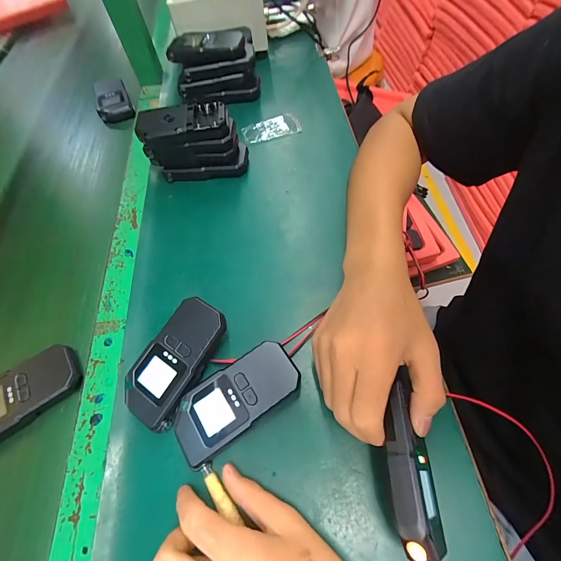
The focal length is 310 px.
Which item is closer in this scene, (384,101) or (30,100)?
(30,100)

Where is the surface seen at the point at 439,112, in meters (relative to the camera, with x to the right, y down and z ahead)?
(0.162, -0.172, 0.317)

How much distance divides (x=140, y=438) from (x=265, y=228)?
259mm

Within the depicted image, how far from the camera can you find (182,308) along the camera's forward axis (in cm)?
30.9

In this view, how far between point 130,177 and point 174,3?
30.3 centimetres

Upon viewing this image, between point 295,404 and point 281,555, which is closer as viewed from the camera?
point 281,555

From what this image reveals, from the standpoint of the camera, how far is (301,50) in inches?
23.15

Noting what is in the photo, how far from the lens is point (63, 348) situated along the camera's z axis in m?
0.32

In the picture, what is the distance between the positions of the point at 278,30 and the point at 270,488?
73.3cm

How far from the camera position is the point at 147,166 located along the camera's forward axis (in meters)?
0.46

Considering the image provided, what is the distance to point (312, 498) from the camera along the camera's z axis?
0.25m

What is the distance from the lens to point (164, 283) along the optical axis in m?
0.37

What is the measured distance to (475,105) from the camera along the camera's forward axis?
28.5cm

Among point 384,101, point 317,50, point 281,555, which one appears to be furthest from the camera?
point 384,101

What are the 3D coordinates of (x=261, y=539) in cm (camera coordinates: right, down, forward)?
(-1.2, 16.7, 19.9)

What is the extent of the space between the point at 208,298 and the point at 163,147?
207mm

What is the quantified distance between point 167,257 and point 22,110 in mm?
600

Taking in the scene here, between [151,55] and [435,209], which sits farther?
[435,209]

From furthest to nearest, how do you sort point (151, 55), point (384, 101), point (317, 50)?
point (384, 101) → point (317, 50) → point (151, 55)

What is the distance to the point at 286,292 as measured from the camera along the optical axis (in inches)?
13.57

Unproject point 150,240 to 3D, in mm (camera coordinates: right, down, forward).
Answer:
(-168, -52, 399)

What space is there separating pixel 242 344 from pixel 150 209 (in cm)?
24.0

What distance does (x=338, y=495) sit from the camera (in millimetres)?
251
